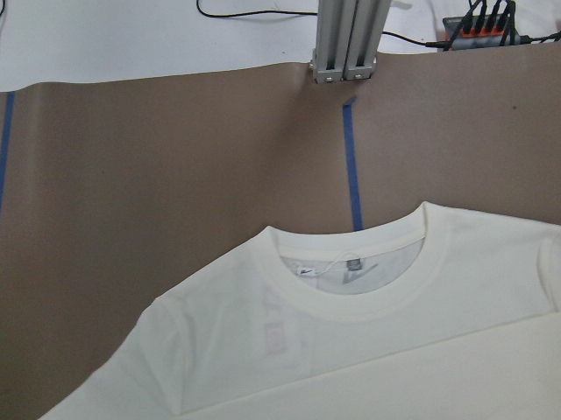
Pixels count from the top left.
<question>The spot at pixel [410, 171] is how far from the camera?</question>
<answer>About 43.6 cm</answer>
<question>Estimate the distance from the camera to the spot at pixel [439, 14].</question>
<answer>About 60.9 cm</answer>
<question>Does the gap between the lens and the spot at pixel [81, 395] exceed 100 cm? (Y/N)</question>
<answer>N</answer>
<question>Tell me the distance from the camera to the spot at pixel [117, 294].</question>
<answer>About 42.0 cm</answer>
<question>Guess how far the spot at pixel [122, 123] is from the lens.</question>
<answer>About 46.7 cm</answer>
